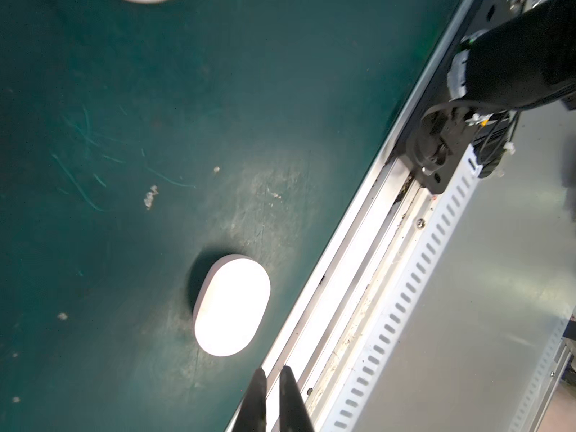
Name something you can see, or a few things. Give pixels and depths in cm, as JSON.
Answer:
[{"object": "headset case", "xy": [233, 304], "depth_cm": 15.2}, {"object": "bench", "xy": [80, 112], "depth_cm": 12.4}]

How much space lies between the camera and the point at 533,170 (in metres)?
0.333

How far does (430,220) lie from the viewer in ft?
0.832

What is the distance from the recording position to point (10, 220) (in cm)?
11.3

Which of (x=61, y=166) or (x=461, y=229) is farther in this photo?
(x=461, y=229)

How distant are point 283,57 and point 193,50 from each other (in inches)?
2.31

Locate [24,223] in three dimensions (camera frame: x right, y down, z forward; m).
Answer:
(-0.136, 0.003, 0.116)

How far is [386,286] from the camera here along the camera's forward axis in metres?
0.234

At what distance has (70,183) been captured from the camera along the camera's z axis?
0.404 ft

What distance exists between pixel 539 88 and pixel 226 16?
0.748 feet

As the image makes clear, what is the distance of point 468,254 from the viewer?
28.9cm

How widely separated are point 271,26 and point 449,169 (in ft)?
0.650

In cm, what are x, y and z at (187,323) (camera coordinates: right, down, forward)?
(-6.9, 6.9, 15.6)

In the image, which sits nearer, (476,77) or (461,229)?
(476,77)

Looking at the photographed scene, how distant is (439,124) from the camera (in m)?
0.228

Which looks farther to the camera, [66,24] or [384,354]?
[384,354]

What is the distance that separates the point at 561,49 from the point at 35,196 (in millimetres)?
337

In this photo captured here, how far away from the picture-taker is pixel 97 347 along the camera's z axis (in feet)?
0.438
